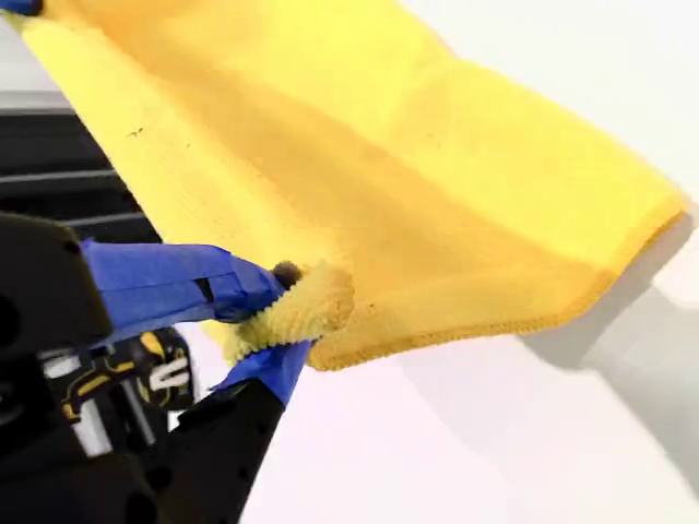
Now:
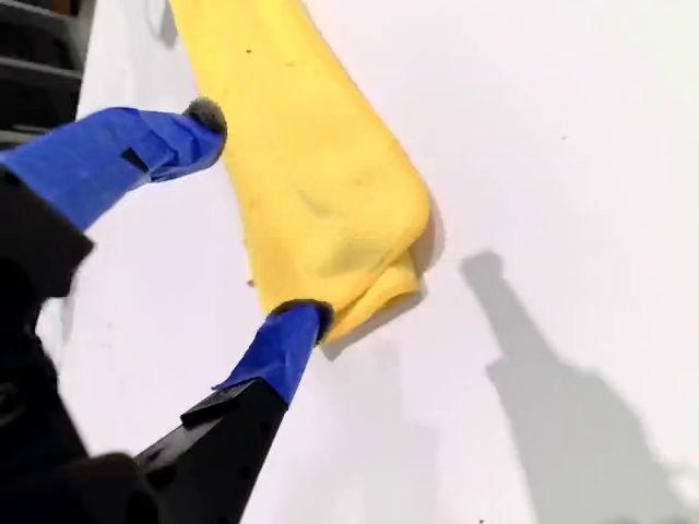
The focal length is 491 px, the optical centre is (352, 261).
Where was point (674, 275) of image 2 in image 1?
out of view
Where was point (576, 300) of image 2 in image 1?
out of view
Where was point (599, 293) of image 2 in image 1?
out of view
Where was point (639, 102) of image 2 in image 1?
out of view
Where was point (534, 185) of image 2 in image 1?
out of view
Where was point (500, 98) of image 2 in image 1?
out of view
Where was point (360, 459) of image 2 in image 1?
[677, 505]
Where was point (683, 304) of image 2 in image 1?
out of view
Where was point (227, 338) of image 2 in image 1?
[415, 392]
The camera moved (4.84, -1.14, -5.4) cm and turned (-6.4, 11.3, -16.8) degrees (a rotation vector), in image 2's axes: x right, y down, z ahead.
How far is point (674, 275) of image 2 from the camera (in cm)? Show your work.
Match in image 1: out of view, so can't triangulate
Estimated depth ≈ 15.9 cm
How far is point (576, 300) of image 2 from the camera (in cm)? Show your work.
Match in image 1: out of view, so can't triangulate
Estimated depth ≈ 18.2 cm
